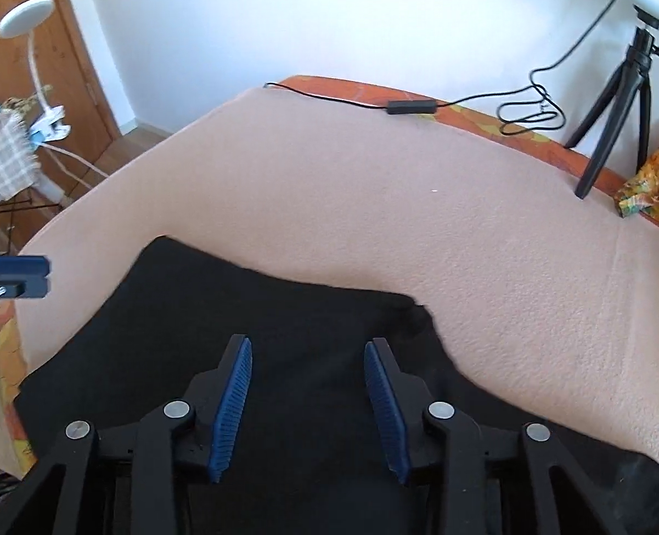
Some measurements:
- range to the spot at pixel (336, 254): 25.4 cm.
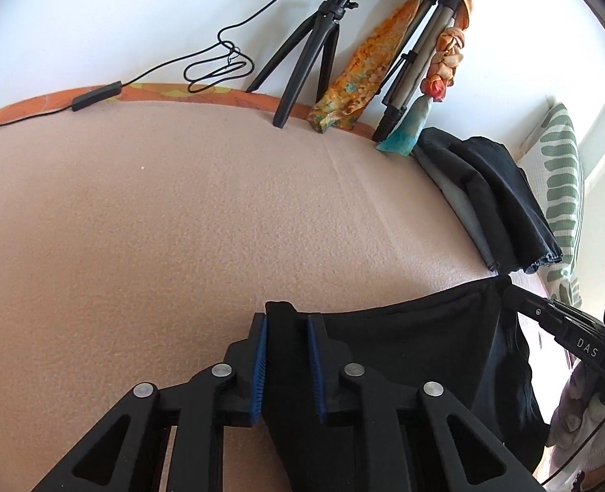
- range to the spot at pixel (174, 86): 27.5 cm.
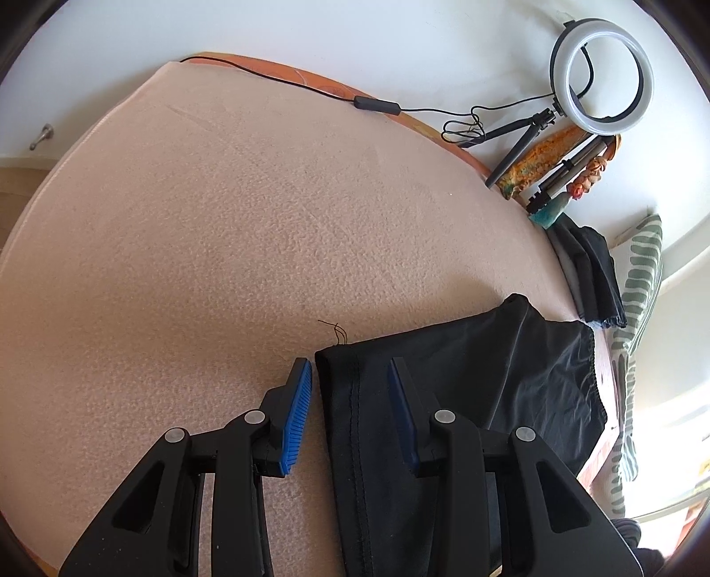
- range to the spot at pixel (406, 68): 32.2 cm.
